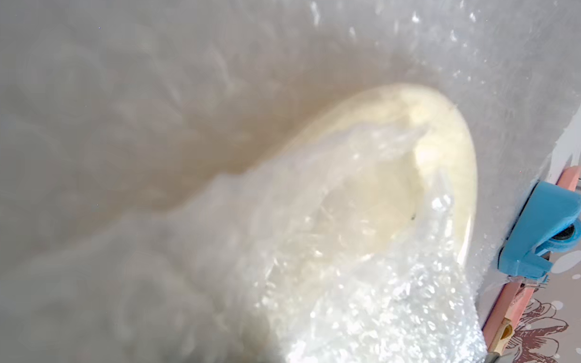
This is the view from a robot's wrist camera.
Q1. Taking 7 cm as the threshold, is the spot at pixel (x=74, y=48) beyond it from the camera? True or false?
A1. false

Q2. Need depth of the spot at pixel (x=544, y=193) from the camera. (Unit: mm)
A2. 366 mm from the camera.

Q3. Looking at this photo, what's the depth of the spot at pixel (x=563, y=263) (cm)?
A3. Roughly 71.8 cm from the viewpoint.

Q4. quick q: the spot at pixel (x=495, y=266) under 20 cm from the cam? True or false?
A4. false

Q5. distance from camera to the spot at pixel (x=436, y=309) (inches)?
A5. Looks like 5.9 in.

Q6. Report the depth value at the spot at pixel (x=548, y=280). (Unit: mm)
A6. About 719 mm from the camera.

